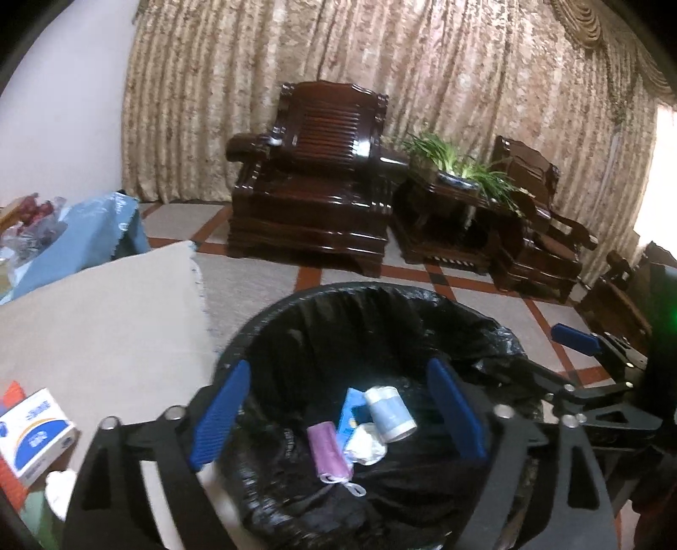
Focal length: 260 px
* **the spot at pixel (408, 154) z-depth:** 5 feet
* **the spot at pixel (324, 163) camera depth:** 5 feet
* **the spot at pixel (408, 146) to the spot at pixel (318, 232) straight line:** 3 feet
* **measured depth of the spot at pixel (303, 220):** 4 feet
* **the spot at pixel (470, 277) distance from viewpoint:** 5 feet
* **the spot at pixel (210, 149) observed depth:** 5 feet
